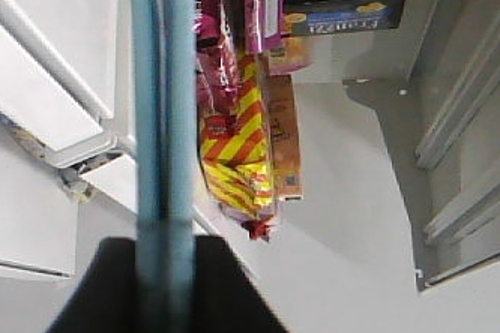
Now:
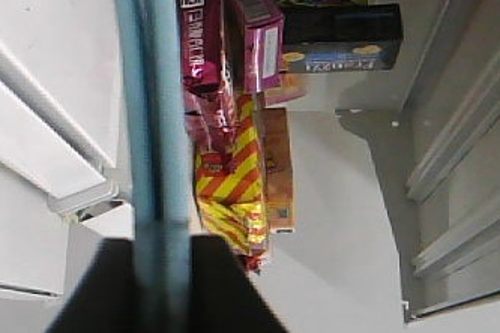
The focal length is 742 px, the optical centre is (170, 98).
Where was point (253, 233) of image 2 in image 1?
[259, 195]
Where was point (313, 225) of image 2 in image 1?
[322, 197]
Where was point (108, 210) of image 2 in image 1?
[107, 162]
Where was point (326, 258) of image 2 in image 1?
[337, 230]
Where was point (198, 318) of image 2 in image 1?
on the gripper
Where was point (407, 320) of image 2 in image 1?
[420, 288]
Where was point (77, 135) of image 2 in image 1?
[70, 78]
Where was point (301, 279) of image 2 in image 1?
[312, 252]
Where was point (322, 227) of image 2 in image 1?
[331, 198]
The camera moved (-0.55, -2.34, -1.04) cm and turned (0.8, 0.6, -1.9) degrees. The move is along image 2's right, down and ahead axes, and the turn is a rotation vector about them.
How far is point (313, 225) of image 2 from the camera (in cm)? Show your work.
Match in image 1: (322, 197)
Lens distortion: small
Corrected for the turn = (322, 197) rotated by (-0.8, -0.6, 1.9) degrees = (311, 212)
Disparity in y = 212 - 225 = -13 px
Pixels from centre = 212 - 98 = 114 px
Depth = (focal length * move down - pixels from centre * move ahead) / disparity = (742 * (-2.34) - 114 * (-1.04)) / (-13) = (-1736.28 - (-118.56)) / (-13) = -1617.72 / (-13) = 124.4 cm
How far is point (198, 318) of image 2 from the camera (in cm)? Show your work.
Match in image 1: it moves with the camera, so can't triangulate
Estimated depth ≈ 9.2 cm
